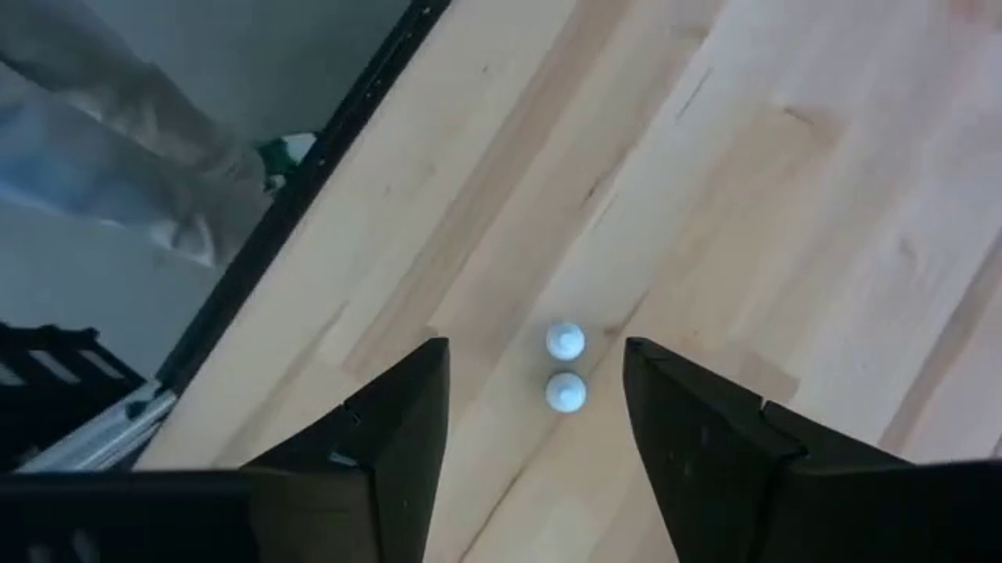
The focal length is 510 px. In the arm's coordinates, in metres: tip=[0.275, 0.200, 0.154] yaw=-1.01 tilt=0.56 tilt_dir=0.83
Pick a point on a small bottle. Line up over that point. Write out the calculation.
Small bottle: pixel (565, 388)
Going straight down, the gripper lands at: (566, 371)
Offset right in the image ~ -0.001 m
Offset up in the image ~ -0.008 m
Image right, in the arm's axes = (cos(yaw), sin(yaw)) = (cos(-1.01), sin(-1.01)) = (0.532, -0.847)
Image up, in the arm's axes = (-sin(yaw), cos(yaw)) = (0.847, 0.532)
Move = offset right * image right + offset up * image up = -0.001 * (0.532, -0.847) + (-0.008) * (0.847, 0.532) = (-0.007, -0.003) m
New position = tip + move = (0.275, 0.200) + (-0.007, -0.003) = (0.268, 0.197) m
Length of the move = sqrt((-0.007)**2 + (-0.003)**2) = 0.008 m
Lined up before the move (within 0.02 m)? 0.008 < 0.02, so yes
